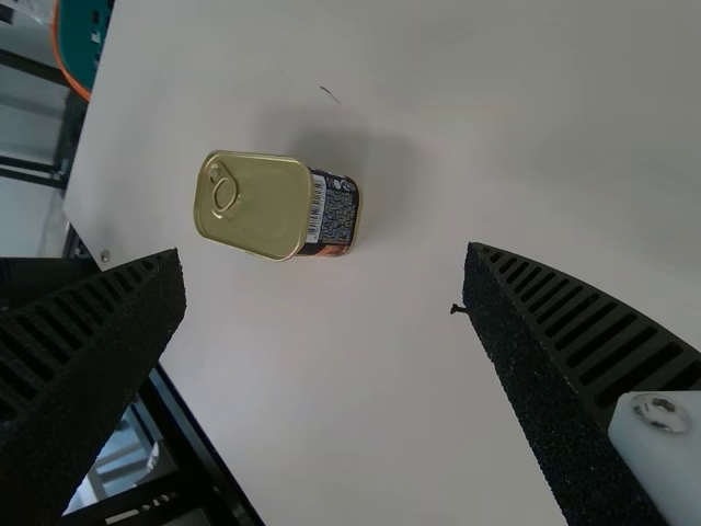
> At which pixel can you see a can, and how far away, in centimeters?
(254, 205), 25.1 centimeters
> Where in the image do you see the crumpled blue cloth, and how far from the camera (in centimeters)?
I don't see the crumpled blue cloth anywhere in the frame.
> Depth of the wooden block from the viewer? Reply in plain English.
I can't answer that: there isn't a wooden block in the photo.
